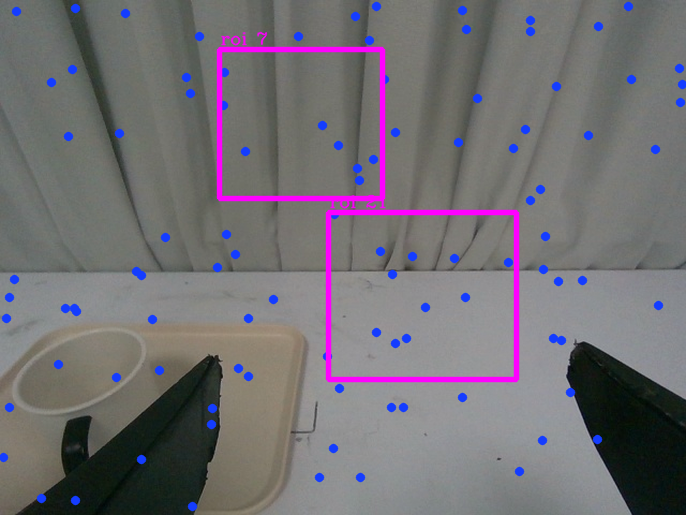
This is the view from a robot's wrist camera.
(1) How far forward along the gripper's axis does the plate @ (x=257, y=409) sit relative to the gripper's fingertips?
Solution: Approximately 211 mm.
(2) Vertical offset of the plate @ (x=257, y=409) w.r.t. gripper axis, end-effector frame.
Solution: Down: 261 mm.
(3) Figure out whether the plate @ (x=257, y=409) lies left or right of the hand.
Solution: Left.
